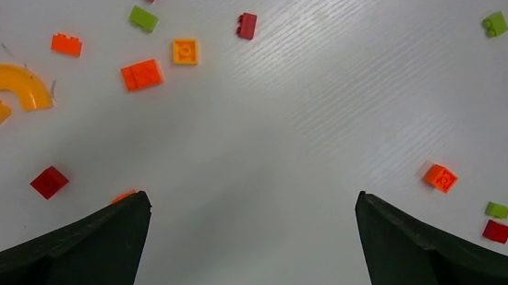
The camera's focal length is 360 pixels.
**Compute the distance along the gripper's forward axis from the finger tips to the curved yellow brick at (10, 77).**
Roughly 109 millimeters.

**Gripper needs to go left or right to reach the curved yellow brick at (10, 77)?**
That's left.

